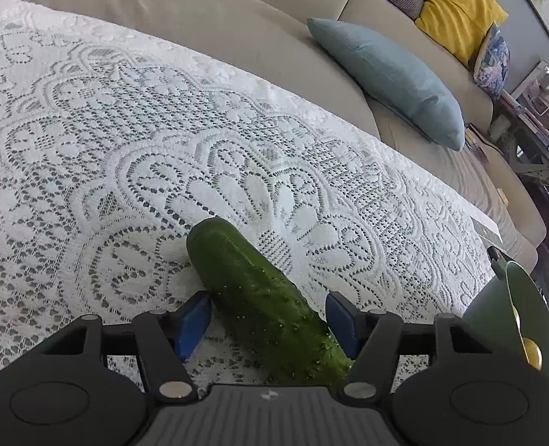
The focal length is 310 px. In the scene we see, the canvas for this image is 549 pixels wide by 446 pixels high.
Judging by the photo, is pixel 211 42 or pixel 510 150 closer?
pixel 211 42

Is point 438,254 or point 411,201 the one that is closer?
point 438,254

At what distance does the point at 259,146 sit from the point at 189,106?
0.250ft

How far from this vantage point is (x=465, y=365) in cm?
5.9

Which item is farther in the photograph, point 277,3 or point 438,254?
point 277,3

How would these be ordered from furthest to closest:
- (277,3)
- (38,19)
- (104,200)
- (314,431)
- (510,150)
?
1. (510,150)
2. (277,3)
3. (38,19)
4. (104,200)
5. (314,431)

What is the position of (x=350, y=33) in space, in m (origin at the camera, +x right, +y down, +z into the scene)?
(0.169, -0.419, 0.588)

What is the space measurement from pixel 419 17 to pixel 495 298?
1.250 m

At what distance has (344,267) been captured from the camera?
24.3cm

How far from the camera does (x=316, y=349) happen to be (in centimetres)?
13.0

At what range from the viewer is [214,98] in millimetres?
301

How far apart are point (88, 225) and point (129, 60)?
0.212 metres

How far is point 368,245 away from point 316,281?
8.7cm

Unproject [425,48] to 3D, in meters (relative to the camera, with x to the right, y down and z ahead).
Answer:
(0.621, -0.712, 1.032)

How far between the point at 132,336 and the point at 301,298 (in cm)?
8.4

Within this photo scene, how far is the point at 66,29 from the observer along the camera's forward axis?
0.830 feet

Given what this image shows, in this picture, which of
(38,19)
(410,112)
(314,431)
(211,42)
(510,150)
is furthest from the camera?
(510,150)

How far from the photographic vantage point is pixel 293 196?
266 millimetres

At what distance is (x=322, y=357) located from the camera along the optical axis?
0.422 ft

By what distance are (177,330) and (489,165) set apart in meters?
1.334

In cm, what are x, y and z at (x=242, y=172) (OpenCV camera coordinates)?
(-2.6, -4.0, 24.9)

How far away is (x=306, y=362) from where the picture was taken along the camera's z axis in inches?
5.02

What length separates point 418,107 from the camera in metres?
0.609
